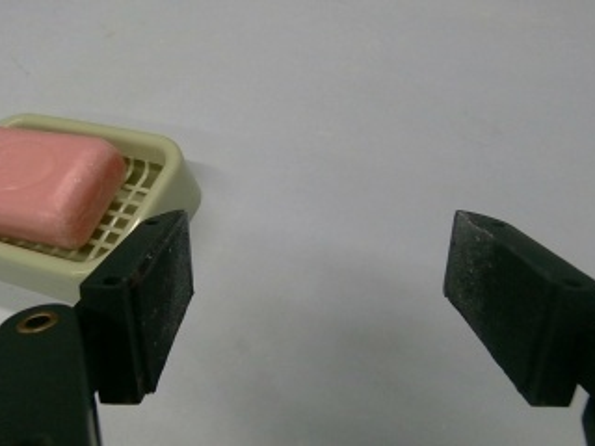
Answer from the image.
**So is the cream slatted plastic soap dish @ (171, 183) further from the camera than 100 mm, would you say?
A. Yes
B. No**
A

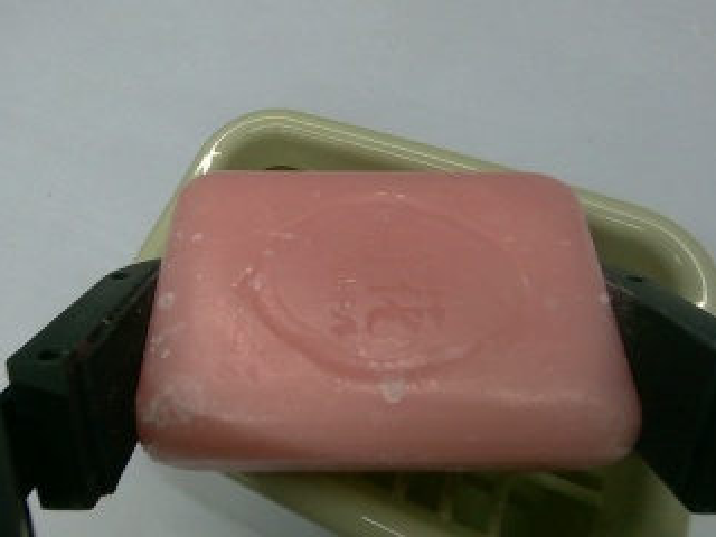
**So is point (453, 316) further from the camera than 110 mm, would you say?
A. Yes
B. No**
B

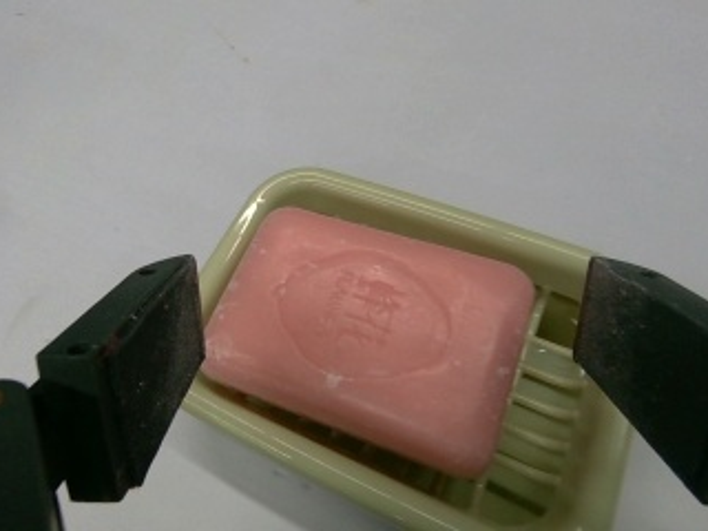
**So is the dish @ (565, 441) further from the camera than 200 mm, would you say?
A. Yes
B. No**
B

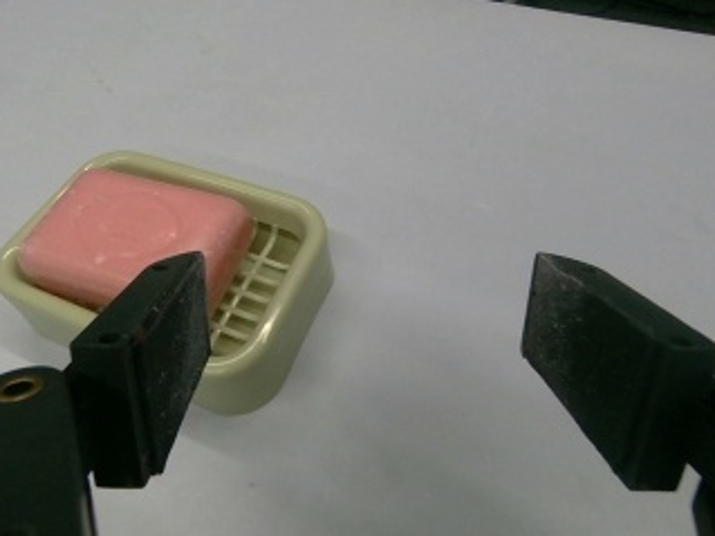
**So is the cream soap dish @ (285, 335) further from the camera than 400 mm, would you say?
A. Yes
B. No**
B

